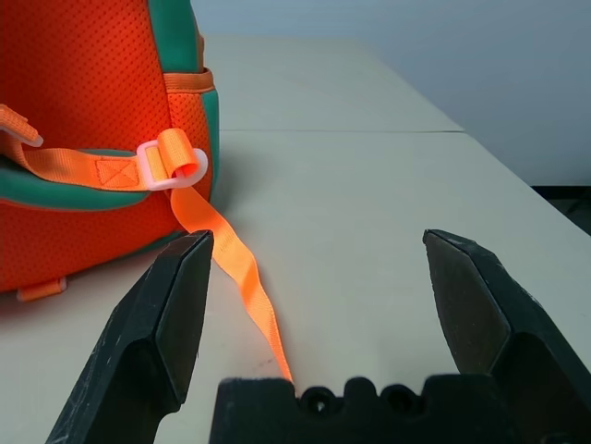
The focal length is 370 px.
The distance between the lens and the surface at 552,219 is 34.6 cm.
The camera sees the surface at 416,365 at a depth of 20.7 cm.
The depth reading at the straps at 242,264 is 24.6 cm.
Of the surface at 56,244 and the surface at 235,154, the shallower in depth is the surface at 56,244.
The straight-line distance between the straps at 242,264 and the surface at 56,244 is 11.2 cm.
